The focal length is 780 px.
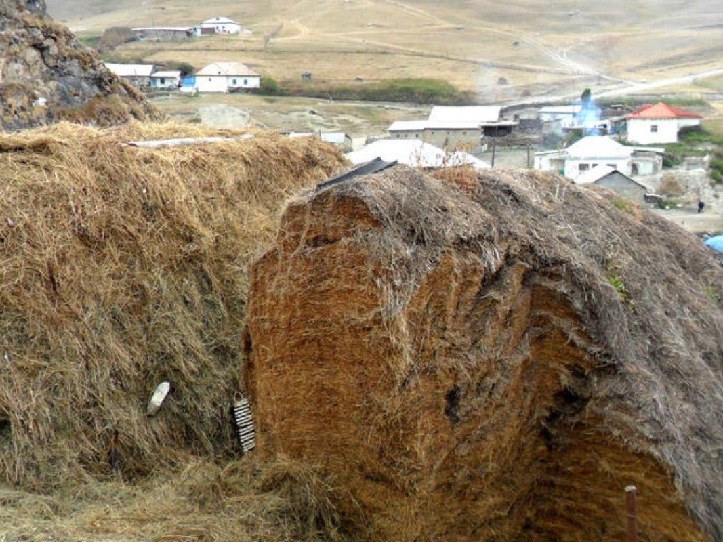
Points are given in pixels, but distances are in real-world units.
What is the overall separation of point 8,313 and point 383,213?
3.72m

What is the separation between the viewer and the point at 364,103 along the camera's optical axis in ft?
211

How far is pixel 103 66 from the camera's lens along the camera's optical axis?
14.4 m

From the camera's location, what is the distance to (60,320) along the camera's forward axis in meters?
7.38

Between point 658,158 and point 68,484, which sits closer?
point 68,484

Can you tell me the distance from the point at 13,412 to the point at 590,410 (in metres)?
5.04

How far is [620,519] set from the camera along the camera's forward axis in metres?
6.98

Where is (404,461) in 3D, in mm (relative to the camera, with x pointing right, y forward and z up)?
(332, 6084, -1480)

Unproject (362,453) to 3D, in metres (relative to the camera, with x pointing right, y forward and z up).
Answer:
(0.01, 6.39, -1.49)

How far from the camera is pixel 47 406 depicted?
271 inches

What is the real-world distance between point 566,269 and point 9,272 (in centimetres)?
520

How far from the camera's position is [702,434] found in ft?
22.6

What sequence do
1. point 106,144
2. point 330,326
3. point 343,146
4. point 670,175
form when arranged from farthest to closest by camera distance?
1. point 670,175
2. point 343,146
3. point 106,144
4. point 330,326

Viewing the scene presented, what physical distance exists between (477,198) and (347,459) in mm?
2688

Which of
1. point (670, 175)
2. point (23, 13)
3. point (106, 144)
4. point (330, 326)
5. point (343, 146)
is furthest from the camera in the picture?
point (670, 175)

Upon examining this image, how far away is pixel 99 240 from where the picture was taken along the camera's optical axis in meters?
8.16

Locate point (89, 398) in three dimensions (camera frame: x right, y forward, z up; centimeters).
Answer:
(-253, 717, -118)

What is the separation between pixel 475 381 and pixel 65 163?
16.4 feet

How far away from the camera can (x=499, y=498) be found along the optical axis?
6876 mm

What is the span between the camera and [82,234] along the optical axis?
316 inches

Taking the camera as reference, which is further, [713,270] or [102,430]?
[713,270]

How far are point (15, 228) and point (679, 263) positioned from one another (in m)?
7.87

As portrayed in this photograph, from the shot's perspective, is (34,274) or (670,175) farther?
(670,175)
